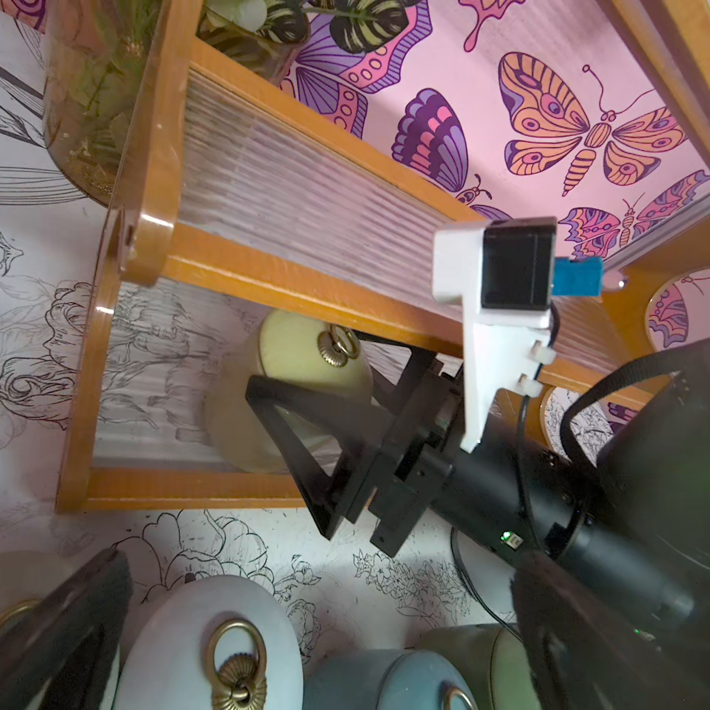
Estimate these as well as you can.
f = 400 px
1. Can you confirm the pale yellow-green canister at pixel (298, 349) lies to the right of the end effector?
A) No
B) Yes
A
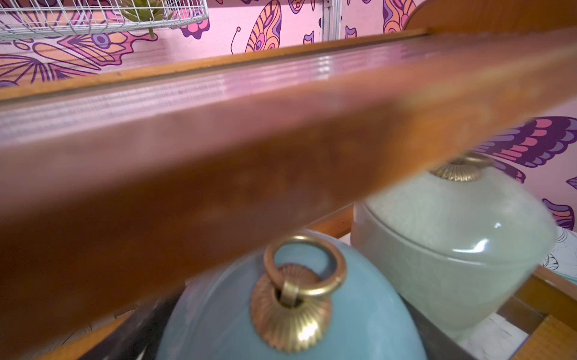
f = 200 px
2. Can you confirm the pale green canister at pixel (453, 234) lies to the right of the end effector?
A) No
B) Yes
B
